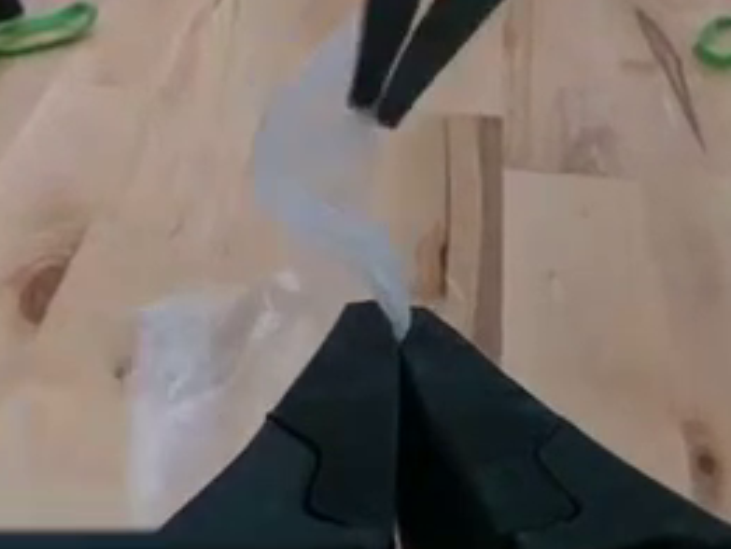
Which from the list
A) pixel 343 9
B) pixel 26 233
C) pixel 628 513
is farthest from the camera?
pixel 343 9

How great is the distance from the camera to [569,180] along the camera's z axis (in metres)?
0.313

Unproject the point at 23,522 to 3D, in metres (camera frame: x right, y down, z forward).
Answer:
(-0.081, 0.059, 0.216)

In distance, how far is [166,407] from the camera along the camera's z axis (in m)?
0.241

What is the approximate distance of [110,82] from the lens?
13.87 inches

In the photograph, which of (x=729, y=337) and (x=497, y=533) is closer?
(x=497, y=533)

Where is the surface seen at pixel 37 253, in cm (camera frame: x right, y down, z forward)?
(-10.4, -0.7, 28.1)

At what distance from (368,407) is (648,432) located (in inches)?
7.11

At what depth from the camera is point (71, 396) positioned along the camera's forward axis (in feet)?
0.796

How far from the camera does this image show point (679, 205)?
30.6 centimetres

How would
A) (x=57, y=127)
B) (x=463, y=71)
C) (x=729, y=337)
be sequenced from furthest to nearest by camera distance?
(x=463, y=71)
(x=57, y=127)
(x=729, y=337)

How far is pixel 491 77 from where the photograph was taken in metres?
0.358

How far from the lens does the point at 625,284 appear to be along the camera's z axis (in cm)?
27.9

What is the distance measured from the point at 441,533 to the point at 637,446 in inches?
6.81

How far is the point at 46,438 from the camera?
23.3 cm

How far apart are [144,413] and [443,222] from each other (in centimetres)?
11.5

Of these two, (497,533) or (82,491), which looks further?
(82,491)

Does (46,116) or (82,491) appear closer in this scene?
(82,491)

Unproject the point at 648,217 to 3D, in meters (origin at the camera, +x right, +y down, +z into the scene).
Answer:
(0.091, -0.019, 0.301)

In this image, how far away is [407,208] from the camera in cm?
30.1

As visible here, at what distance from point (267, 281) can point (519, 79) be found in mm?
144

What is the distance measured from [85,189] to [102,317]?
0.204 feet
